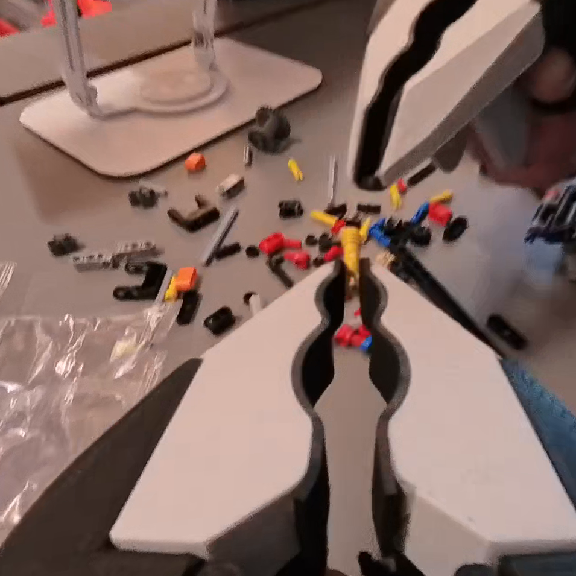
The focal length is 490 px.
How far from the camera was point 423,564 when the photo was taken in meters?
0.069

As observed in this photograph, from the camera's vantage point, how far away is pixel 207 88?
448 millimetres

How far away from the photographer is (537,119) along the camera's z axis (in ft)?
0.627

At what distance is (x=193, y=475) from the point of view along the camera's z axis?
7.3 cm

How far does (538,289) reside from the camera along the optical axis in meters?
0.253

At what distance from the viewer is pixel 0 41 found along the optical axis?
1.957 feet

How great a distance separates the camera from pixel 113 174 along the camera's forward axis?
0.372 metres

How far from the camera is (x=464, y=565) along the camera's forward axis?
5.9cm

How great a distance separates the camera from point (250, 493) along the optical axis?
0.069 meters
